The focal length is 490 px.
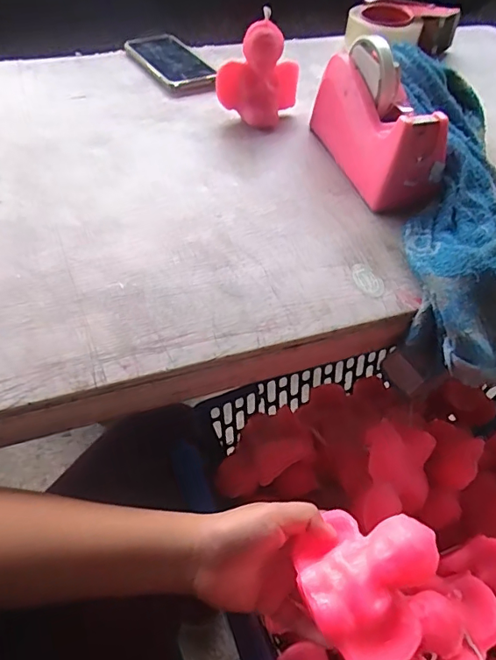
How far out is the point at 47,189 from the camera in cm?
50.0

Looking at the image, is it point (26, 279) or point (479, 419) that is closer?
point (26, 279)

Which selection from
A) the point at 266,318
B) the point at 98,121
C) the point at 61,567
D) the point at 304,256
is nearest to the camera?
the point at 61,567

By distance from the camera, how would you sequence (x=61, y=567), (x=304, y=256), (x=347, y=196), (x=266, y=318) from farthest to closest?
(x=347, y=196) → (x=304, y=256) → (x=266, y=318) → (x=61, y=567)

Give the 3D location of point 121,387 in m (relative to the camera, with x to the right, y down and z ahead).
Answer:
(-0.097, 0.044, 0.379)

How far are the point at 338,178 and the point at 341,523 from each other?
0.38 metres

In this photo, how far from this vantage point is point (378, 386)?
0.62 m

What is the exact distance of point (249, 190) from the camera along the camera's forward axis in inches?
20.77

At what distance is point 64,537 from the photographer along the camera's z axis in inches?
13.74

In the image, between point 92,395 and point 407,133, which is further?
point 407,133

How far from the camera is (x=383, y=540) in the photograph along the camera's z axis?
13.82 inches

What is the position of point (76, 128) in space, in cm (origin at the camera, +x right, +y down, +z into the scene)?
(-19.9, -23.4, 57.5)

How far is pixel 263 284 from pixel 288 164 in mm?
202

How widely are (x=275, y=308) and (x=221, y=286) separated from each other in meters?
0.05

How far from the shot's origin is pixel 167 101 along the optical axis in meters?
0.65

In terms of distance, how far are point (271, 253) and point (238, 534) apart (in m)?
0.25

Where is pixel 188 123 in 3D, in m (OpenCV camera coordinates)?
(-0.074, -0.258, 0.618)

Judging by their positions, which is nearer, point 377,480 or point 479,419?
point 377,480

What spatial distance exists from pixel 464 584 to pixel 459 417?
0.23 m

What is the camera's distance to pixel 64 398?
1.207ft

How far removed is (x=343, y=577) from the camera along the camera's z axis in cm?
34.1

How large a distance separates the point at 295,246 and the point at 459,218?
16.4cm

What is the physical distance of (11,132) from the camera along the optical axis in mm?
570
